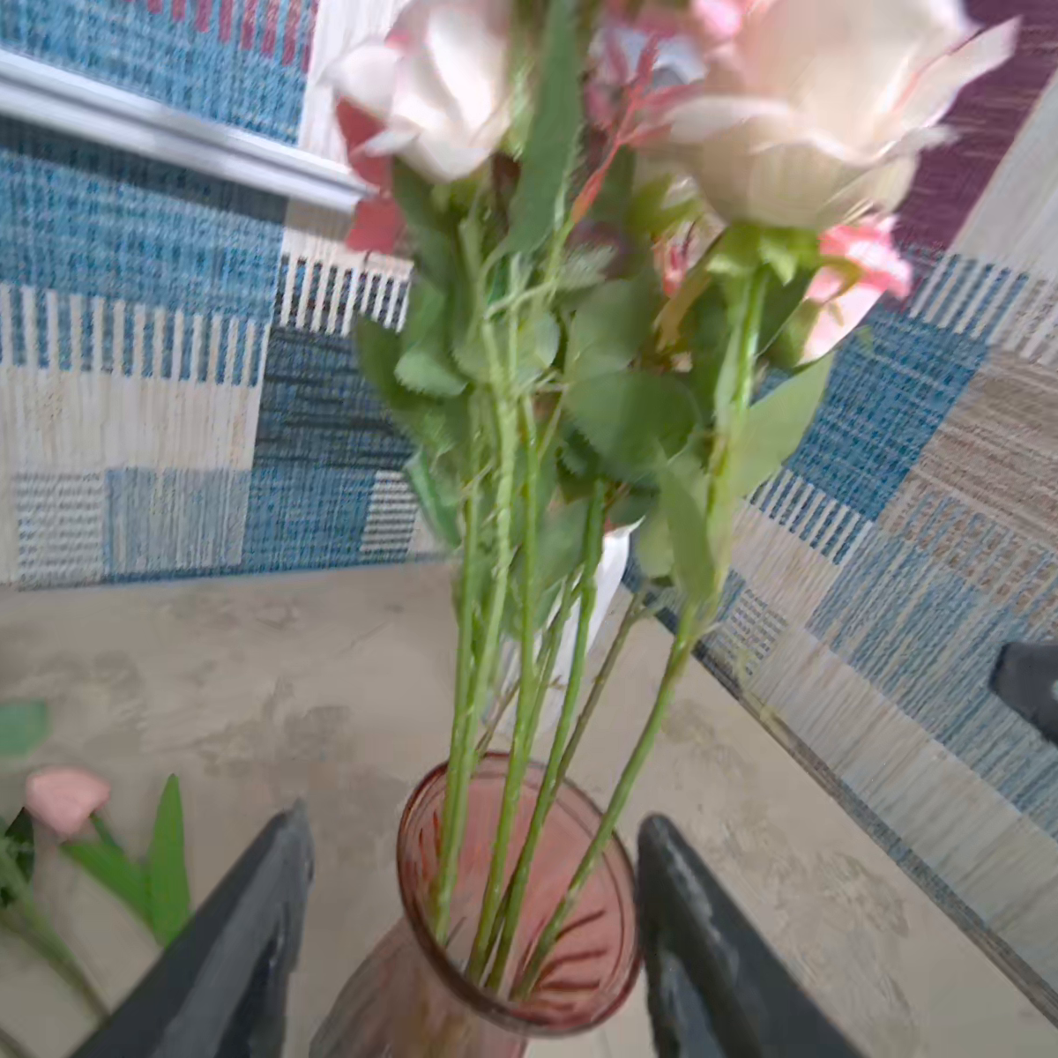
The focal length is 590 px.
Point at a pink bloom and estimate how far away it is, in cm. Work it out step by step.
Pixel: (62, 791)
Opposite edges: (39, 769), (89, 816)
Size in the image = √((89 - 39)² + (816 - 769)²) = 69 px
Real size ≈ 4.3 cm
Distance from the camera = focal length · real size / size in the image = 590 · 4.3 / 69 = 36.8 cm
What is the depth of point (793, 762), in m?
0.67
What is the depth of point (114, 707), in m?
0.46
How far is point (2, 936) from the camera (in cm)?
33.1
